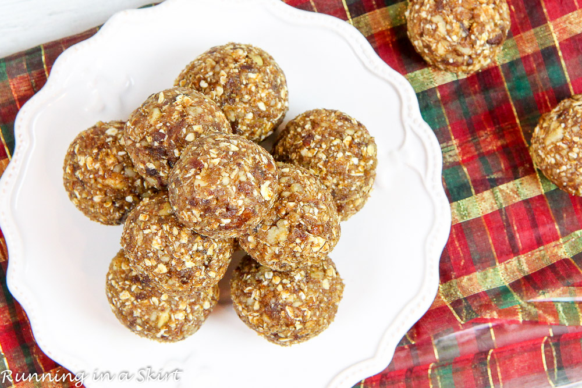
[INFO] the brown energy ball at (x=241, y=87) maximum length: 3.6 centimetres
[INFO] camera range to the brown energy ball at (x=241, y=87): 23.6 centimetres
